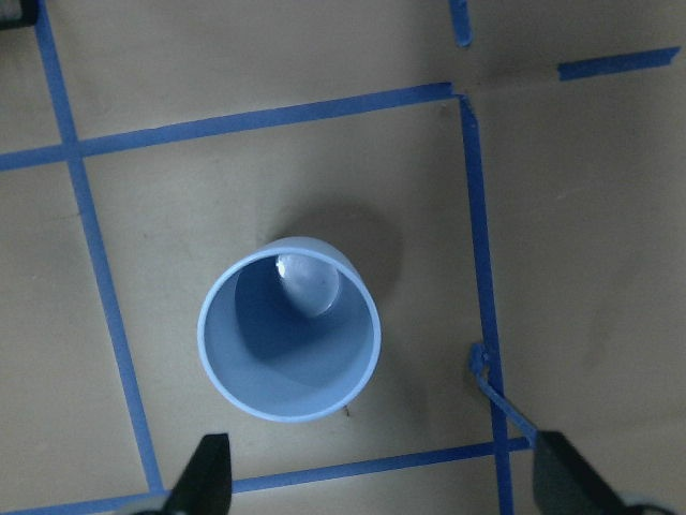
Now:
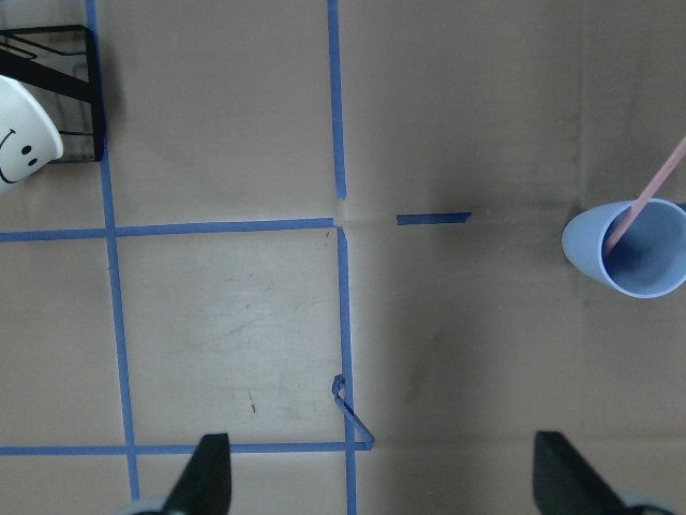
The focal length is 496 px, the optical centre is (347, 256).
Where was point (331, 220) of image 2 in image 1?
[449, 86]
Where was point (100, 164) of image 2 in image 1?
[35, 30]
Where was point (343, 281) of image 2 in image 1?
[476, 188]
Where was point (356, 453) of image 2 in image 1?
[511, 455]
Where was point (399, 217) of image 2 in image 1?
[562, 67]
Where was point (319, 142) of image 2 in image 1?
out of view
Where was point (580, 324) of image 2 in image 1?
out of view
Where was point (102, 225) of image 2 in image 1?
[55, 140]
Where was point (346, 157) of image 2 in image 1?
out of view
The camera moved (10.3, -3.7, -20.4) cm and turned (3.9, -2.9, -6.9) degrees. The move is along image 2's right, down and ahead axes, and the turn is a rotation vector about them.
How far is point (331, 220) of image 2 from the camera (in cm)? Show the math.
Same point in image 1: (449, 86)
Lens distortion: small
Without the rotation = (449, 86) rotated by (-3.9, 2.9, 6.9) degrees = (491, 136)
Disparity in x = 491 - 331 = 160 px
Pixels from centre = 491 - 347 = 144 px
Depth = (focal length * move right - pixels from centre * move ahead) / disparity = (496 * 10.3 - 144 * (-20.4)) / 160 = (5108.8 - (-2937.6)) / 160 = 8046.4 / 160 = 50.3 cm
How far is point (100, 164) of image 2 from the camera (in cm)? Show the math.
Same point in image 1: (35, 30)
Lens distortion: small
Without the rotation = (35, 30) rotated by (-3.9, 2.9, 6.9) degrees = (103, 43)
Disparity in y = 43 - 164 = -121 px
Pixels from centre = 43 - 256 = -213 px
Depth = (focal length * move down - pixels from centre * move ahead) / disparity = (496 * (-3.7) - (-213) * (-20.4)) / (-121) = (-1835.2 - 4345.2) / (-121) = -6180.4 / (-121) = 51.1 cm
